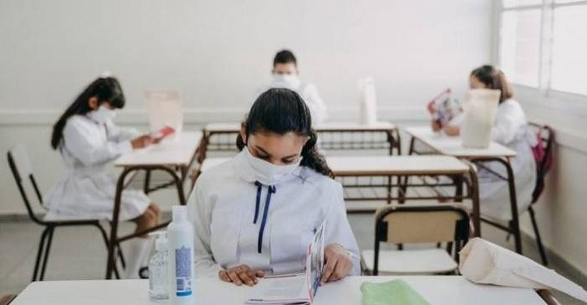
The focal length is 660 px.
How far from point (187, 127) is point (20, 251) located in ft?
4.50

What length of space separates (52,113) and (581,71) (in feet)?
11.1

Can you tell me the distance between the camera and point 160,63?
462 cm

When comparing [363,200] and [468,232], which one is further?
[363,200]

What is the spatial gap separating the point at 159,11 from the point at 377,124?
169cm

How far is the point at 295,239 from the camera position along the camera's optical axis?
1.71 metres

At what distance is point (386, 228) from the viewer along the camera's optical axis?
2184 millimetres

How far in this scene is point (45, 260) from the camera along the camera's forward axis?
3.37m

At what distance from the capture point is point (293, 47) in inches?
184

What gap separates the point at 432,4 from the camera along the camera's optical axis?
469 cm

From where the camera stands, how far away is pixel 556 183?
3750mm

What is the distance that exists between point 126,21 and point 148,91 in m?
1.06

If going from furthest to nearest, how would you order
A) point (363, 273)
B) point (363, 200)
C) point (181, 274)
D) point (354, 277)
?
point (363, 200)
point (363, 273)
point (354, 277)
point (181, 274)

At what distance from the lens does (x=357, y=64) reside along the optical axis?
473cm

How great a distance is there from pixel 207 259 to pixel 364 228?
9.44ft

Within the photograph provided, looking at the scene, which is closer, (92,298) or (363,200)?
(92,298)

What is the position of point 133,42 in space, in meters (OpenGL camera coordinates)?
(-1.11, 0.76, -4.59)

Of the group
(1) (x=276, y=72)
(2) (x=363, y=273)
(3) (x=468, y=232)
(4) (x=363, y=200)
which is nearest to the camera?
(3) (x=468, y=232)

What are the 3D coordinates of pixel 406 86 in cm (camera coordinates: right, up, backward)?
(81, 48, -477)

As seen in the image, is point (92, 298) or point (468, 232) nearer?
point (92, 298)

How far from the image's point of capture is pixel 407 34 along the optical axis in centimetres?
471

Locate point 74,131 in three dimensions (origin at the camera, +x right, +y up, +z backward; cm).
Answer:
(-108, 10, -326)

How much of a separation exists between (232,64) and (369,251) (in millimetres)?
2242
